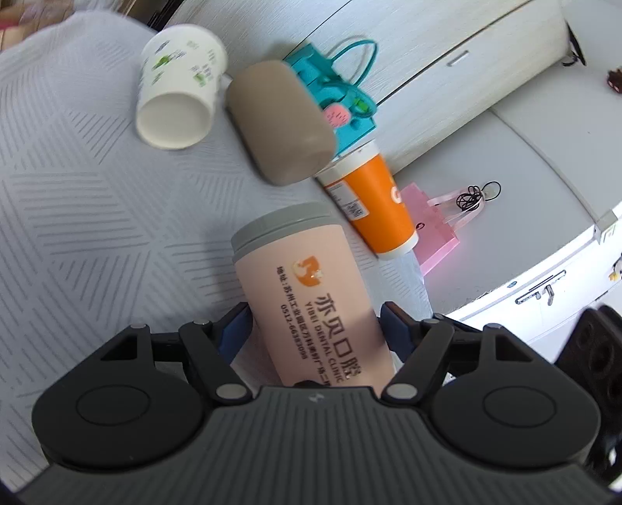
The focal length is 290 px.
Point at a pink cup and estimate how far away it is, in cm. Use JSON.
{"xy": [311, 295], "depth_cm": 12.3}
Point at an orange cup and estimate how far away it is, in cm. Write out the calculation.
Location: (373, 202)
Opposite edges: (347, 220), (398, 189)
Apparent size = sqrt((398 - 347)^2 + (220 - 189)^2) = 60 px
Actual size: about 7.1 cm
Distance from the camera = focal length * actual size / apparent size = 290 * 7.1 / 60 = 34.3 cm
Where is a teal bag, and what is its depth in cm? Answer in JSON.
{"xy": [334, 89], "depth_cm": 64.8}
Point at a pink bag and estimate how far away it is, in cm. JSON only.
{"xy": [432, 225], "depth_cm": 92.5}
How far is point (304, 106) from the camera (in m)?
0.229
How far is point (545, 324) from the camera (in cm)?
104.3
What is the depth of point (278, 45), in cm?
68.6
